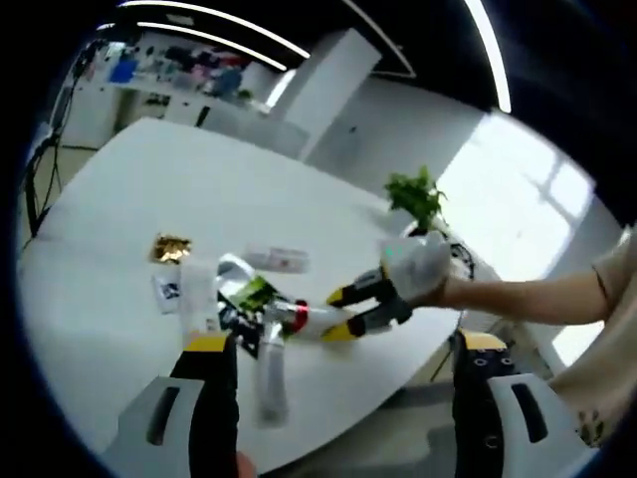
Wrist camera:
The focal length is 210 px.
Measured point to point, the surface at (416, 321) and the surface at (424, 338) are 53 millimetres apart.
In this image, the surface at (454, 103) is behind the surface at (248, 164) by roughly 1320 millimetres.
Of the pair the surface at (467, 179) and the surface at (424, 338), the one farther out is the surface at (467, 179).
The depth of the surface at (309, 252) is 469 millimetres.
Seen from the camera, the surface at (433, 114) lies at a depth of 2210 millimetres.
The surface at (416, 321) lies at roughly 483 millimetres from the camera.
